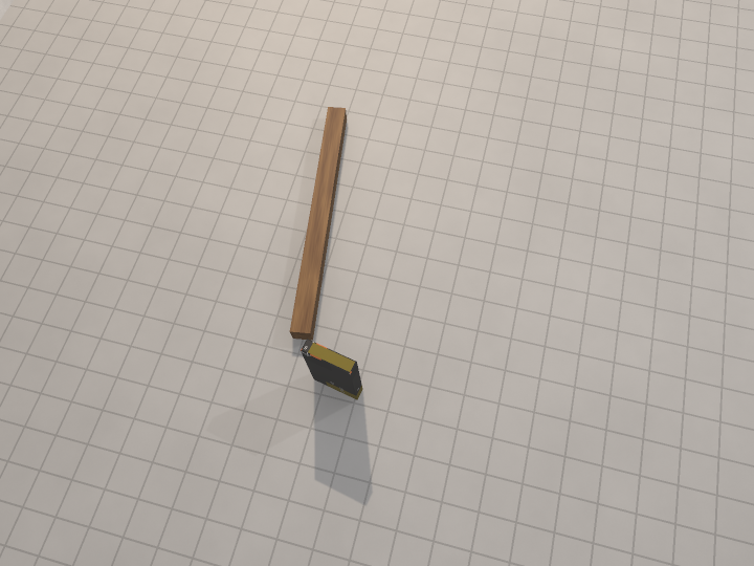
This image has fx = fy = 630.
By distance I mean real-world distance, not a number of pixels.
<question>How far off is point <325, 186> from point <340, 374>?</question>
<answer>18.3cm.</answer>
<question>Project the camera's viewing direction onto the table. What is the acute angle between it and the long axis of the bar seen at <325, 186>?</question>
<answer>10 deg.</answer>
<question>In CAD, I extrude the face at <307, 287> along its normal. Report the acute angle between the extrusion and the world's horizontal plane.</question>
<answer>90 deg.</answer>
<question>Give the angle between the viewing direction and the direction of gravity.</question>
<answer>24 deg.</answer>
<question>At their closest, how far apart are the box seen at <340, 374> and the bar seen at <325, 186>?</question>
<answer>2.4cm.</answer>
